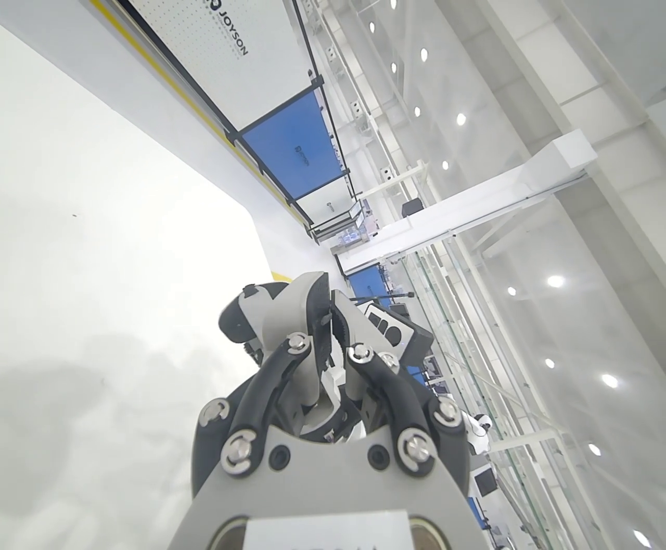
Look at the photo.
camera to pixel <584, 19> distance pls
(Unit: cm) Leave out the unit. 204.0
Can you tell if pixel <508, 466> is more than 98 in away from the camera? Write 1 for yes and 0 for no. 1
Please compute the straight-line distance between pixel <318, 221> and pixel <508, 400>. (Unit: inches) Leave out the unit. 189.0
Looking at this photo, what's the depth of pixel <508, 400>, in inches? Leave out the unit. 169.1
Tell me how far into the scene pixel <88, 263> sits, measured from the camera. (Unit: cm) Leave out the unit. 24.1
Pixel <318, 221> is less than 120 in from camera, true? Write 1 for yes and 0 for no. 0
